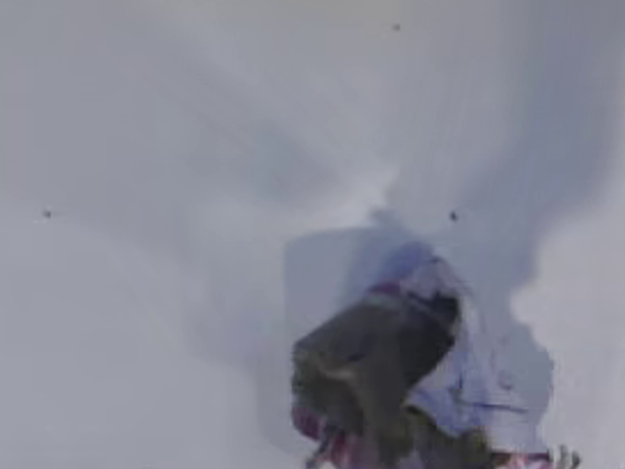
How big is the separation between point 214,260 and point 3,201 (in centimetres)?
2.9

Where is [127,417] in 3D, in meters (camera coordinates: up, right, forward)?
(-0.027, -0.027, 0.169)

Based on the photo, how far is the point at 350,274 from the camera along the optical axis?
16.0 cm

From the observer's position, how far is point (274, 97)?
0.15 m

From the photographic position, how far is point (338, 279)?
16.0cm

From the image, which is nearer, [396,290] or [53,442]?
[396,290]

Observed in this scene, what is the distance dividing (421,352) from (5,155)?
62 millimetres

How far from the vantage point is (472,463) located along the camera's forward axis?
0.14 m

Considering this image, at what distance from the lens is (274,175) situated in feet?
0.51

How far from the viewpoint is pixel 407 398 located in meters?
0.14

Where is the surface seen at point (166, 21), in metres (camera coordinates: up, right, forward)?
(0.027, -0.019, 0.149)

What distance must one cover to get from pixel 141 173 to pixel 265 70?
0.073ft

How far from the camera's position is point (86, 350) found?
16.5 cm

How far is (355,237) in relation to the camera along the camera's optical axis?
15.8 cm

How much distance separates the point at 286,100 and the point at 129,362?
0.04 meters

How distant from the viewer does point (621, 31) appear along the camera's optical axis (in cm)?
14.7

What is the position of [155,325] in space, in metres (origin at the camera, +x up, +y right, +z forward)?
(-0.013, -0.022, 0.164)

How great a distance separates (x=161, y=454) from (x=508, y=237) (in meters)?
0.06

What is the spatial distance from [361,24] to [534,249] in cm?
4.0
